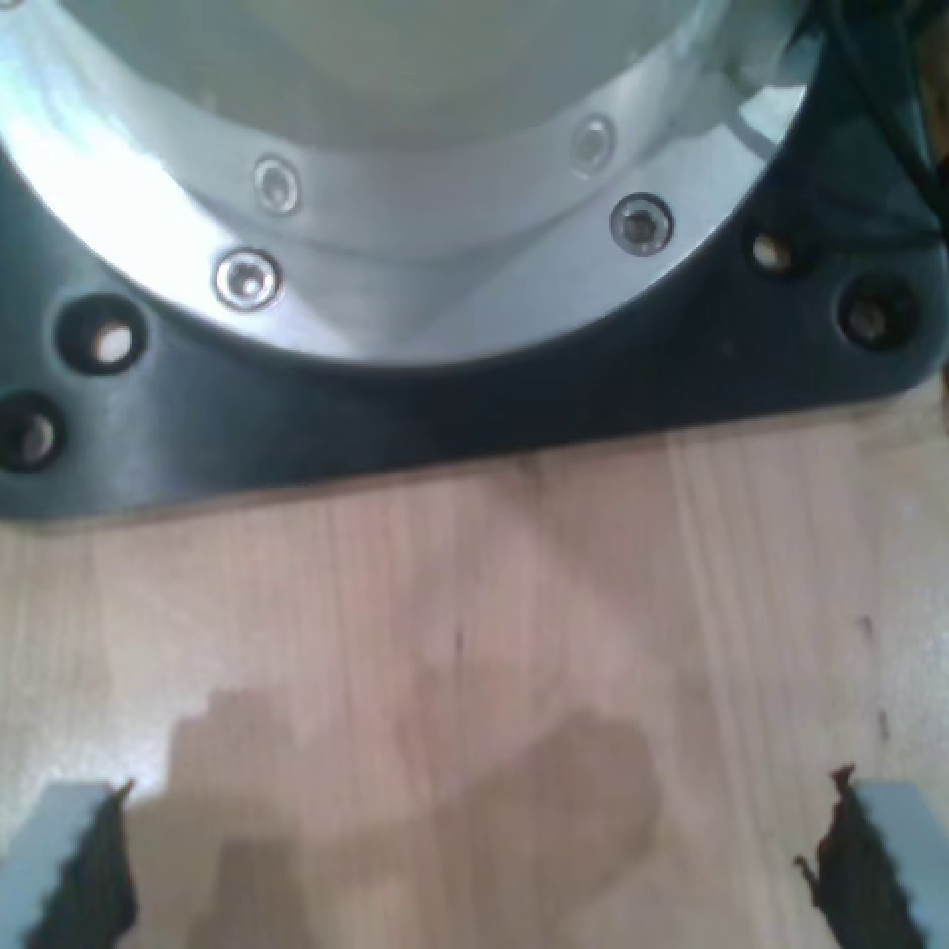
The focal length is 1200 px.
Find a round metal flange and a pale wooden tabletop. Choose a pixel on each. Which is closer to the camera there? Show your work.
Round metal flange: pixel (368, 216), depth ≈ 11.6 cm
Pale wooden tabletop: pixel (467, 633), depth ≈ 17.6 cm
Depths: 11.6 < 17.6
Closer to the camera: round metal flange
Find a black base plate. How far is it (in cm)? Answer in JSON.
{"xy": [445, 426], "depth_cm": 16.1}
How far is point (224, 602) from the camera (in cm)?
17.4
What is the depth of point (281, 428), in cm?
17.2
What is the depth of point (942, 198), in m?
0.174
